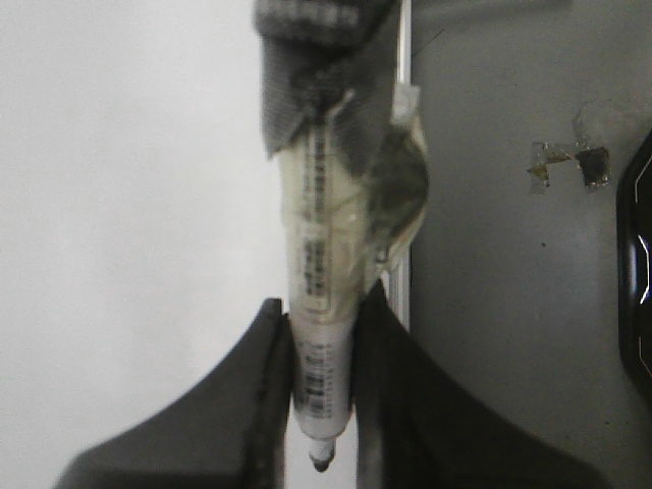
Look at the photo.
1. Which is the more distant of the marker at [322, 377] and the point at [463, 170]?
point at [463, 170]
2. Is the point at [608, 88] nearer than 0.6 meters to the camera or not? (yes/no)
no
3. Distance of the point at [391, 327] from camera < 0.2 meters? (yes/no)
yes
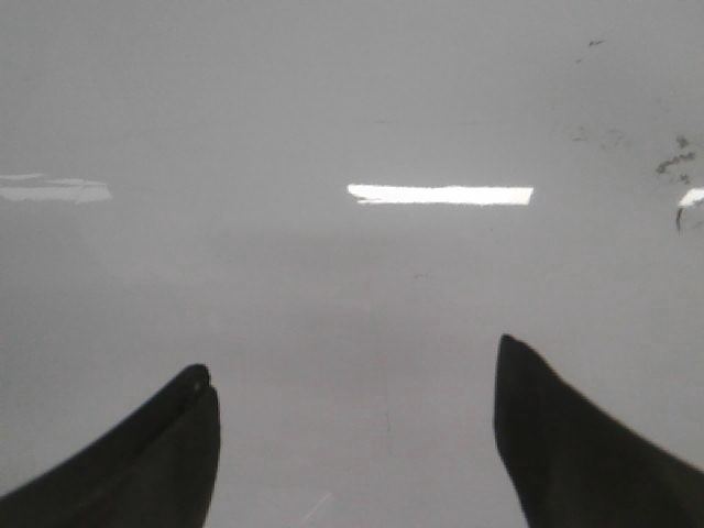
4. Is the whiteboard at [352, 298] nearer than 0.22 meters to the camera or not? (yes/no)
no
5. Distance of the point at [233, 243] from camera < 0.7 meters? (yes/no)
yes
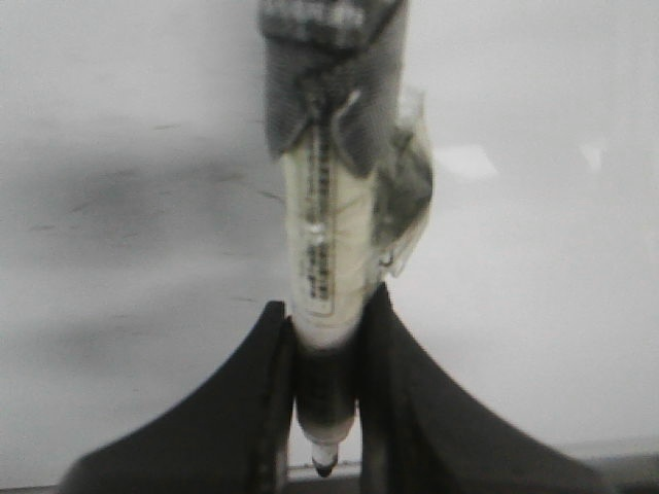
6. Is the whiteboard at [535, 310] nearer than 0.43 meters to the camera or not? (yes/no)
yes
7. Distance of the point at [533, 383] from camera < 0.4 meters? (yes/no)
yes
